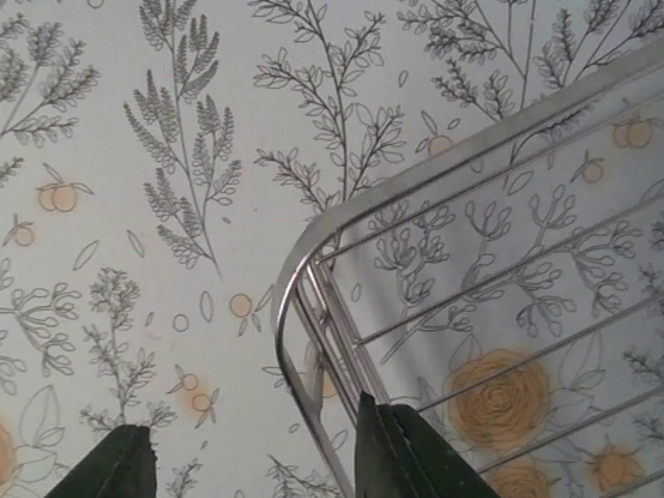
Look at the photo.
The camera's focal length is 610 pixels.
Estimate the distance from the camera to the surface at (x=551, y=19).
About 21.8 centimetres.
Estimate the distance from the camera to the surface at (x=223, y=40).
About 20.3 centimetres.
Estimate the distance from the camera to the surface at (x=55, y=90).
About 19.7 centimetres.
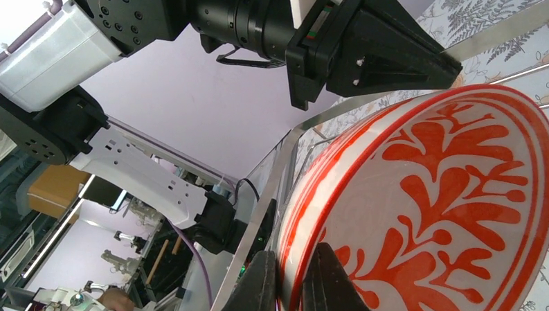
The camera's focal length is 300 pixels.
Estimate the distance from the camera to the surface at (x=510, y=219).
About 12.2 centimetres.
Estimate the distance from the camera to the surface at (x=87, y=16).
About 25.4 centimetres.
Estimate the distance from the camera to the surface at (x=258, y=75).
About 67.3 centimetres.
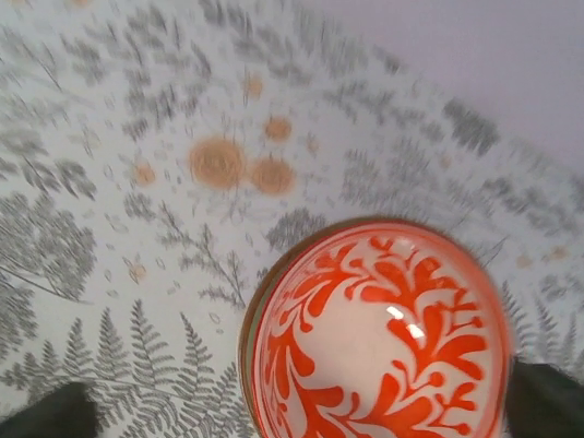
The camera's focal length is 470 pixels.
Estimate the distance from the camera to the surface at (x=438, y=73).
About 40.0 centimetres.
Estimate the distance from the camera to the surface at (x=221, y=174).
About 33.8 centimetres.
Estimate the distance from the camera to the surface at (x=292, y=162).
About 35.6 centimetres.
